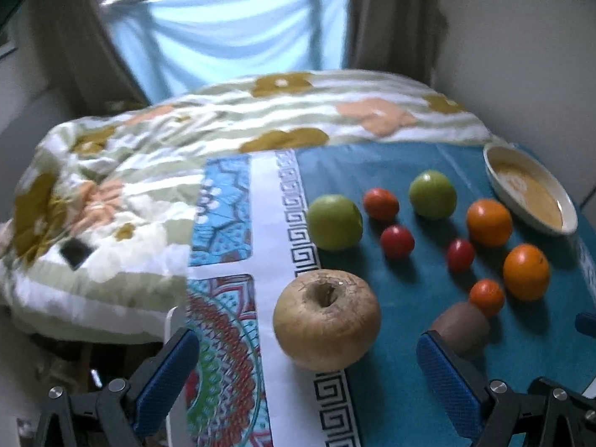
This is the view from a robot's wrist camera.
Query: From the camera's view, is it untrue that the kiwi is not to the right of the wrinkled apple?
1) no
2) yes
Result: 2
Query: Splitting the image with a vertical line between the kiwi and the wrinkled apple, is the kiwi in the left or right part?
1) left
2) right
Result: 2
